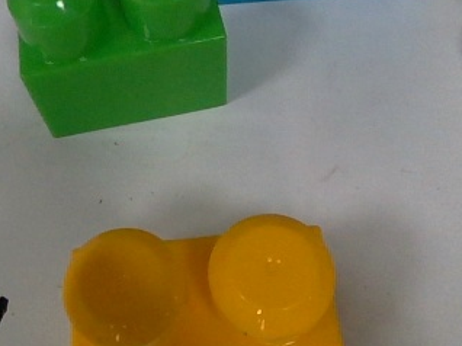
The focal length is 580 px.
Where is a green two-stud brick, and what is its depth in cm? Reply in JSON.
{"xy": [131, 51], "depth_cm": 17.0}
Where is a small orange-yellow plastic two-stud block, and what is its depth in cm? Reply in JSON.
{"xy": [237, 306], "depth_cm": 11.7}
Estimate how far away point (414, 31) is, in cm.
21.6
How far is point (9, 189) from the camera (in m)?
0.20
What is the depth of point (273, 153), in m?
0.20
